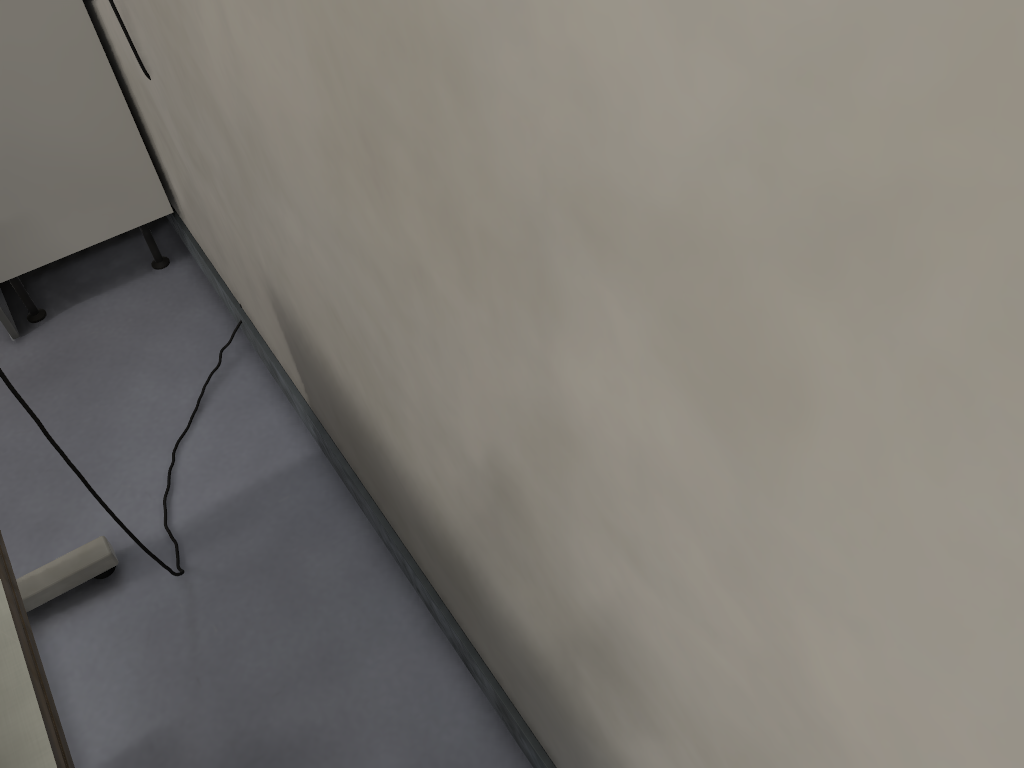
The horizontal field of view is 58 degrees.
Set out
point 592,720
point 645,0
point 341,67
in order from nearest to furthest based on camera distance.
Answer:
point 645,0 → point 341,67 → point 592,720

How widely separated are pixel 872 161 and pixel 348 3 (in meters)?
0.44

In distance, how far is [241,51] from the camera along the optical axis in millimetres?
944

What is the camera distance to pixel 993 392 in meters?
0.30

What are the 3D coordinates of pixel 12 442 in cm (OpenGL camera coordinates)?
(-101.7, -11.9, -189.9)

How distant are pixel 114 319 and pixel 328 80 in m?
1.59

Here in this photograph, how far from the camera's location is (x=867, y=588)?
1.349 ft

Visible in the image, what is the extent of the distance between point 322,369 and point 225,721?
22.59 inches

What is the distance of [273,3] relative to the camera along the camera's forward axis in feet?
2.54

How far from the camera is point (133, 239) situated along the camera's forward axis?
7.646 feet

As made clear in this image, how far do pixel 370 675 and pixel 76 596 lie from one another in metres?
0.56

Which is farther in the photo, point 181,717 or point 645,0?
point 181,717

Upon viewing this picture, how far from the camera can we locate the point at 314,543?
1.67 meters

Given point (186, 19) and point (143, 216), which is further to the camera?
point (143, 216)

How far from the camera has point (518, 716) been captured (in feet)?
4.35

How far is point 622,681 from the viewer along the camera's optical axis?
808 mm

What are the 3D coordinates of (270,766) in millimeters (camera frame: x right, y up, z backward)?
(-364, -577, -1408)

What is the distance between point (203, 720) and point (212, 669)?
0.09 m

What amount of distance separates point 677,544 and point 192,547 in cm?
132.4

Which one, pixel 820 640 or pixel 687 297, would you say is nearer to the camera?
pixel 687 297

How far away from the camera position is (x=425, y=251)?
0.73m

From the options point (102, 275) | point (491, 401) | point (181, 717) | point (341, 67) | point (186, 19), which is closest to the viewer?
point (341, 67)

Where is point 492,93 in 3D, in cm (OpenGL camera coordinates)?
(-1.1, 15.7, -50.4)
